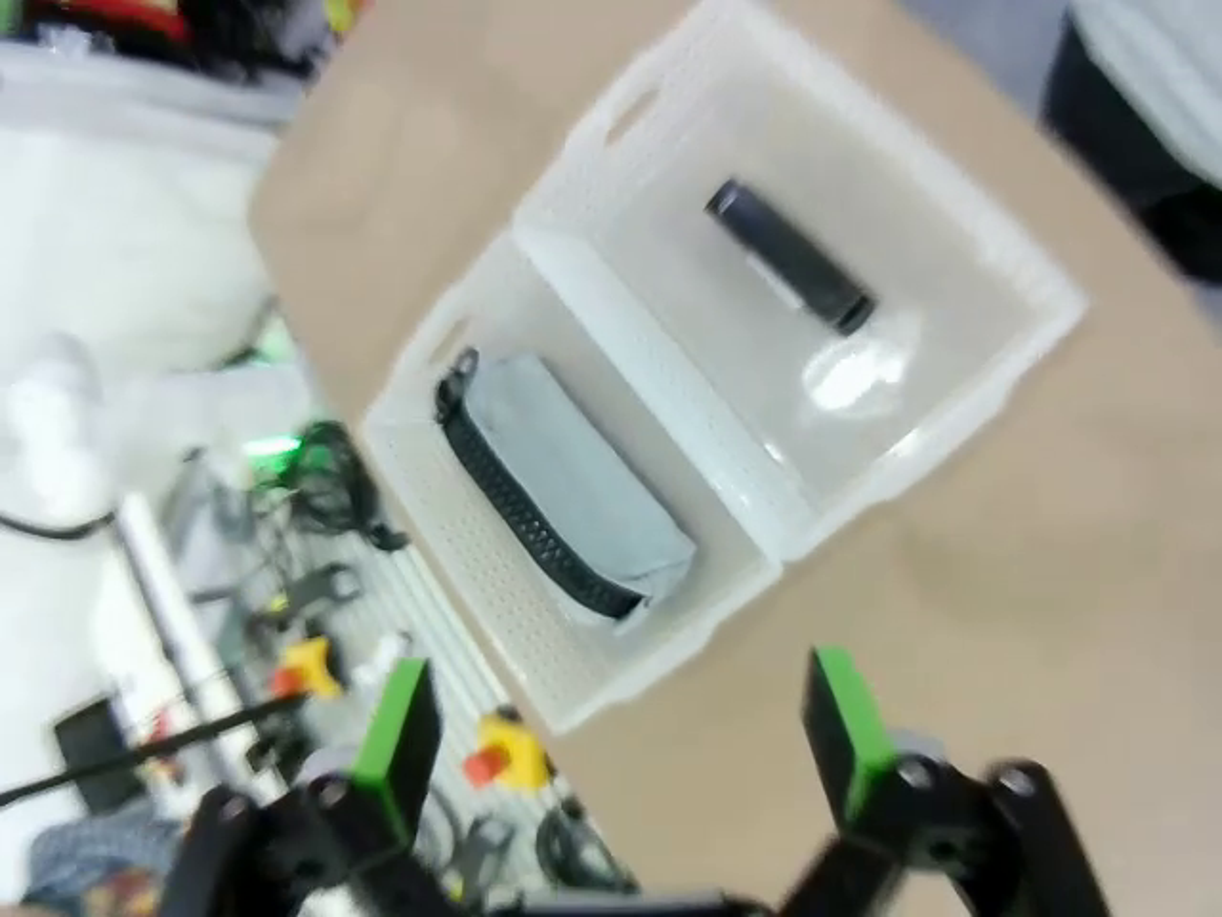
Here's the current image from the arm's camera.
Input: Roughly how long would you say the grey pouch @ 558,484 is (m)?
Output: about 0.194 m
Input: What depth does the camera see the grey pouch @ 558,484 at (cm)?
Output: about 49.7 cm
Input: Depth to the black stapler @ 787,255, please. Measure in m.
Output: about 0.389 m
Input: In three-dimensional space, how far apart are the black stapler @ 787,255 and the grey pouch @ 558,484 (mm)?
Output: about 225 mm
